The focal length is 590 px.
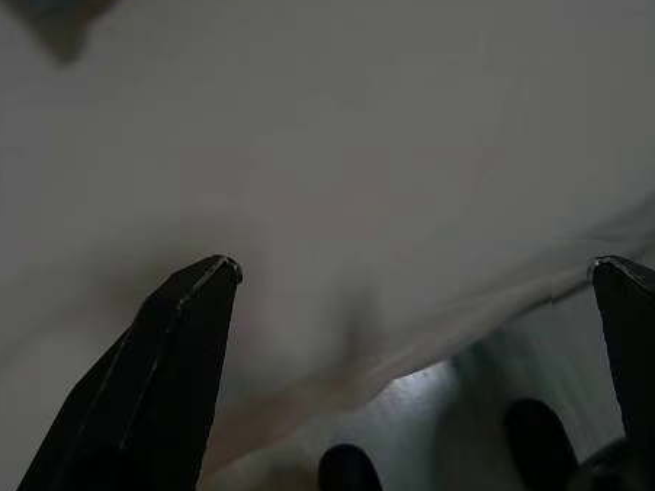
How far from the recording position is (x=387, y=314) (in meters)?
0.274

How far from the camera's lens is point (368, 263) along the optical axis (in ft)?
0.914

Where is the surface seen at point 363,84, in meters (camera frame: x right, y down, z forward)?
(0.019, -0.083, 0.303)

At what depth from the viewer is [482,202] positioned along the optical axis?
28.8 centimetres

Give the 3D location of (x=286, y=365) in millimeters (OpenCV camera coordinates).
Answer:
(-18, 53, 267)

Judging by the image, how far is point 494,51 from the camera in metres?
0.311

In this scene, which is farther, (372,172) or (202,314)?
(372,172)

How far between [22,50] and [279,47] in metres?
0.128

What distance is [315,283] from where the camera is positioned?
0.275 metres

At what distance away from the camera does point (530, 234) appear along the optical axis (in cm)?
28.5

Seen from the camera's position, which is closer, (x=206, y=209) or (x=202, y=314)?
(x=202, y=314)

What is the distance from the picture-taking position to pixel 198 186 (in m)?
0.285

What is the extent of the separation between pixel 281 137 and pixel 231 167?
0.094 ft

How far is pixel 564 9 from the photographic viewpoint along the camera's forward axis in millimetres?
321

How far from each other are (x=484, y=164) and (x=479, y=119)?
2.5 cm

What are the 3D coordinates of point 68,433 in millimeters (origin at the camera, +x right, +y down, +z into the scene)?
(-30, 22, 72)

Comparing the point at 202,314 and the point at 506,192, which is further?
the point at 506,192

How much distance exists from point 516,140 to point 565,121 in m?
0.031

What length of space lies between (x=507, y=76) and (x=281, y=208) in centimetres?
14.1

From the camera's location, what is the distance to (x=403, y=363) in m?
0.271
